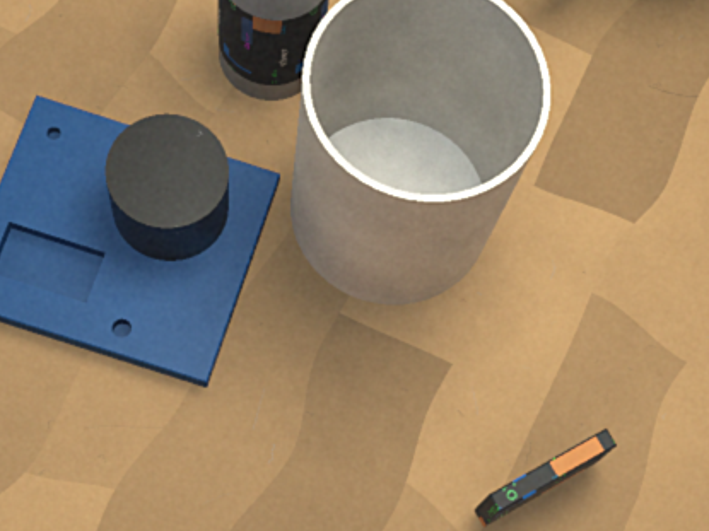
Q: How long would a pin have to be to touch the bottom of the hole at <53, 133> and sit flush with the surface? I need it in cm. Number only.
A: 0.5
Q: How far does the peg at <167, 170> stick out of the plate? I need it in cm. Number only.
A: 3.9
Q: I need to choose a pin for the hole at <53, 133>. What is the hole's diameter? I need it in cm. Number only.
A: 0.6
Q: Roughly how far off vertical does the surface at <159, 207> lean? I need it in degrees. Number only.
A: 90
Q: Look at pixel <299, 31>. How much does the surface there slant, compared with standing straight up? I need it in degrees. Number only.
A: 0
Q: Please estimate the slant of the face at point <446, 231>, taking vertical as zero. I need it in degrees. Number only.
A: 0
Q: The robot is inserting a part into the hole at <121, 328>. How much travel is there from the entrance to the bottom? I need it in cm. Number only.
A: 0.7
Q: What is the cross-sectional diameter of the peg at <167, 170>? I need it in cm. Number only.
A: 4.7
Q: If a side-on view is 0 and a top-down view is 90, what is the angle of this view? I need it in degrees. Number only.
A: 71
